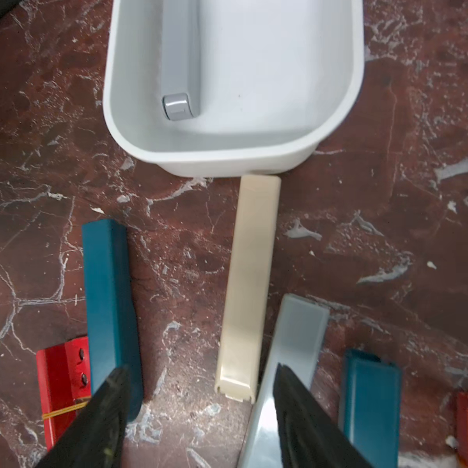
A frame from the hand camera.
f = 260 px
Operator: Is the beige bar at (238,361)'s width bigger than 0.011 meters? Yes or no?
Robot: Yes
